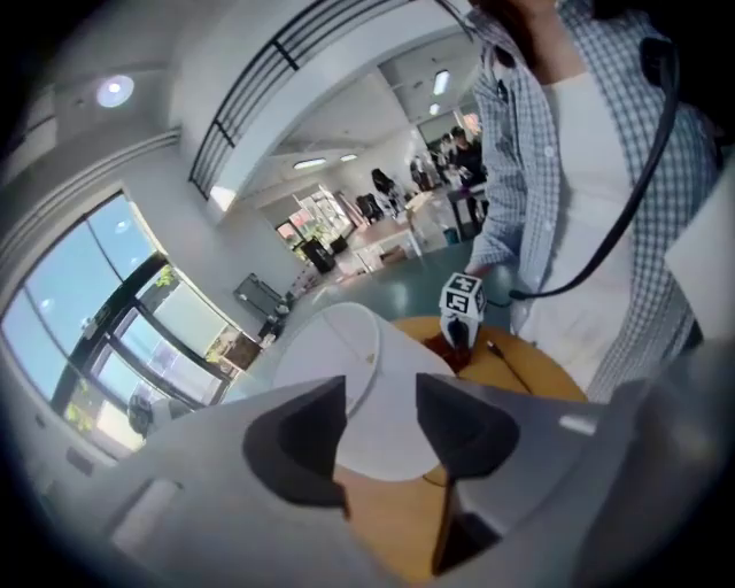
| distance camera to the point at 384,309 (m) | 1.90 |
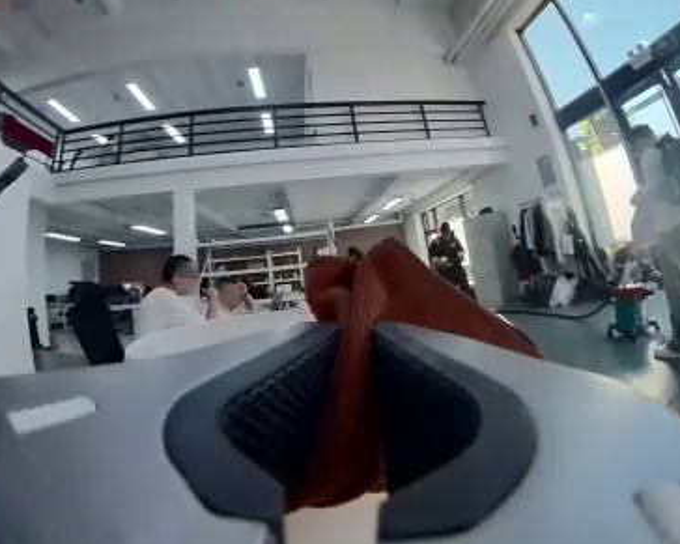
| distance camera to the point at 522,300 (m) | 3.96 |
